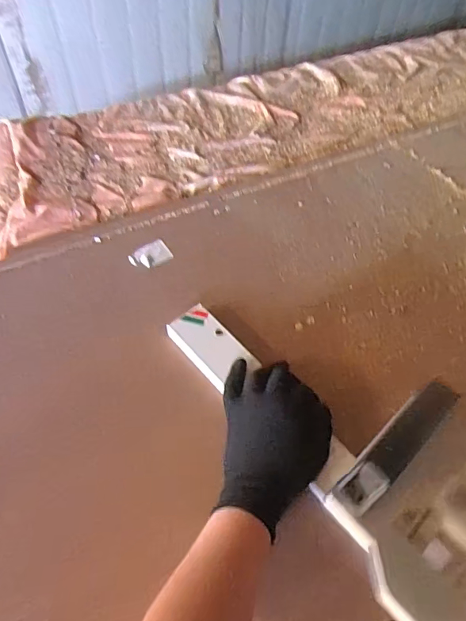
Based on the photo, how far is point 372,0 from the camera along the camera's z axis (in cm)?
170.8

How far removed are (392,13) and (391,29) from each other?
56 millimetres

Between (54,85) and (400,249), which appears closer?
(400,249)

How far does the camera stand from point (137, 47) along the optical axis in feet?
4.307

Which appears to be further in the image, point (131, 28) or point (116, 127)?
point (131, 28)

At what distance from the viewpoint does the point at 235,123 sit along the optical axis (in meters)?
0.823

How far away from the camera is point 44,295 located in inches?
20.30

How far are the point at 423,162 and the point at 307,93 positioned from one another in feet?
0.948

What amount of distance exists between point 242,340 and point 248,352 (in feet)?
0.068

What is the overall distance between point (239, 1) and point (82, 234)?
3.818 ft

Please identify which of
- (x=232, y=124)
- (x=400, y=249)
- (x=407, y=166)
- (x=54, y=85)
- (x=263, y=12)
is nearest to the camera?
(x=400, y=249)

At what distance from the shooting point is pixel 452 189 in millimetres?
702

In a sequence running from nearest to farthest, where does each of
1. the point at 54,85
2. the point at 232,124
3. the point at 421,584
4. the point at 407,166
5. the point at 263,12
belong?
the point at 421,584 < the point at 407,166 < the point at 232,124 < the point at 54,85 < the point at 263,12

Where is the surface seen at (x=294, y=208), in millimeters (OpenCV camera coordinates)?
(90, -150, 662)

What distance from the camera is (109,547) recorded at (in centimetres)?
44.4

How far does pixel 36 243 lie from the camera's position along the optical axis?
63.1 cm

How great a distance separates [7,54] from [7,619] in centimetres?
128.3

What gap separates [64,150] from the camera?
748 mm

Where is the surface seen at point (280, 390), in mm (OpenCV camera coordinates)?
(48, 80, 447)

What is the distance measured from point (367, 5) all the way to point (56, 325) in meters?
1.815

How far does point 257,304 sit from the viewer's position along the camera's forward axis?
556 mm

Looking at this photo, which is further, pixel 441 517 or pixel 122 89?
pixel 122 89

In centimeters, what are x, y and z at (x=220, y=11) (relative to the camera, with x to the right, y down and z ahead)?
(-3.8, -92.1, 138.8)
